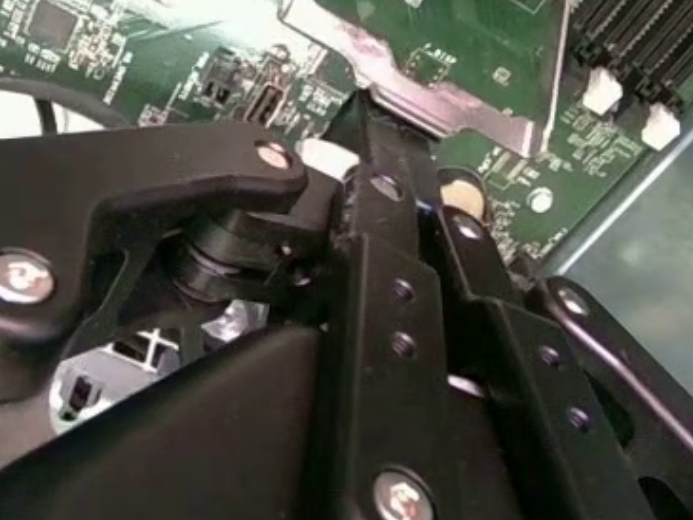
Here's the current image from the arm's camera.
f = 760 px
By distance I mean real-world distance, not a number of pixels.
(1) Please compute the straight-line distance between the spot at pixel [247, 211] and the spot at pixel [655, 162].
Solution: It's about 14.9 centimeters.
(2) Measure the spot at pixel [259, 304] to the spot at pixel [500, 289], straight line.
Solution: Approximately 3.7 centimeters.
(3) So how far away from us is the spot at pixel [259, 304] in this picture?
Solution: 11.9 centimeters from the camera.
(4) How far off is the spot at pixel [633, 135] from whoever took this picture?
Solution: Maybe 21.5 centimeters.
(5) Which object lies further away from the lens, the spot at pixel [655, 162] or the spot at pixel [500, 289]?
Solution: The spot at pixel [655, 162], by depth.
(6) Please determine whether the spot at pixel [509, 78] is closer to the camera than the spot at pixel [247, 211].
Solution: no
(7) In three-dimensional space, how far apart are the spot at pixel [331, 456] and the spot at pixel [509, 78]?
Solution: That's roughly 15.9 centimeters.
(8) In this picture, how far from the camera is the spot at pixel [331, 456]?
Solution: It's roughly 6.7 centimeters from the lens.
